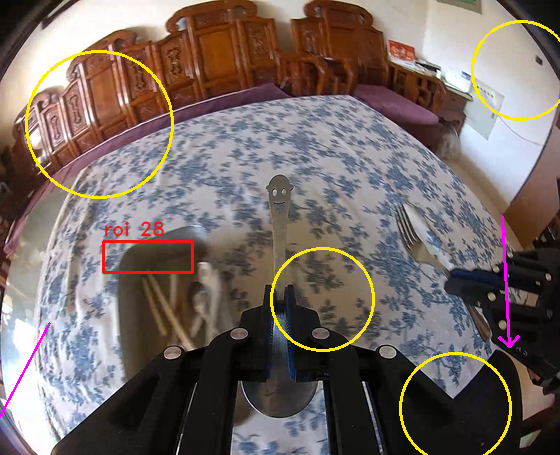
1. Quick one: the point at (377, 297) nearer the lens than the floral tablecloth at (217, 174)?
Yes.
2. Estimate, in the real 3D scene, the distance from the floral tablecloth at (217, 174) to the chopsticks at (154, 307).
Approx. 24.8 cm.
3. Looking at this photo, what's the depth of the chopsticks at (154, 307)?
Approx. 21.9 cm.
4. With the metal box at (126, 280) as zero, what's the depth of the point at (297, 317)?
Approx. -11.5 cm.
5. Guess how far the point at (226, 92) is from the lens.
Approx. 100.5 cm.
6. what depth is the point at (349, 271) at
Approx. 25.1 cm.
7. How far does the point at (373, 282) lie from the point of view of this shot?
Approx. 24.0 cm.
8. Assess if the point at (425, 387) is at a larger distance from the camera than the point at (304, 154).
No.
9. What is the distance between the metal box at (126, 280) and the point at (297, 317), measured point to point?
Approx. 22.4 cm.
